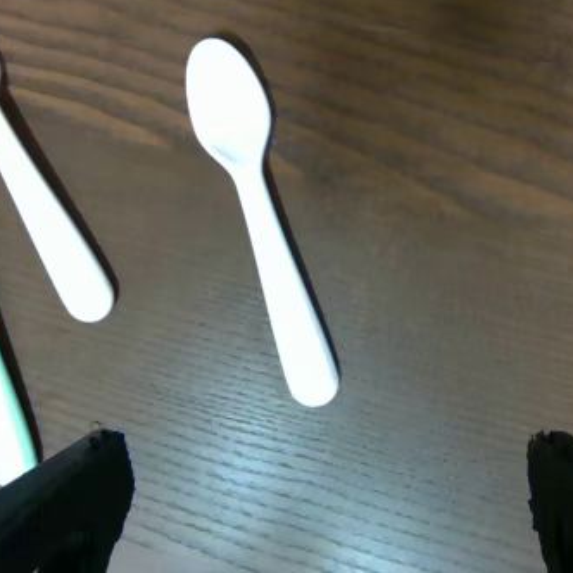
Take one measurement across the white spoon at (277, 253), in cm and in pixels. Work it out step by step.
Real size: about 16.2 cm
Edges: (206, 41), (327, 402)
Size in pixels = sqrt((327 - 206)^2 + (402 - 41)^2) = 381 px
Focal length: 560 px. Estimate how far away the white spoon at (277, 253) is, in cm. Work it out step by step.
Depth = focal length * real size / size in pixels = 560 * 16.2 / 381 = 23.8 cm
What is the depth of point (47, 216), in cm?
24.3
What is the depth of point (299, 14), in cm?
24.0
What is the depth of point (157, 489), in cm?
25.5
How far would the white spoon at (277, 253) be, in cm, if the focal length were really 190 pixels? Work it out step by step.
Depth = focal length * real size / size in pixels = 190 * 16.2 / 381 = 8.1 cm
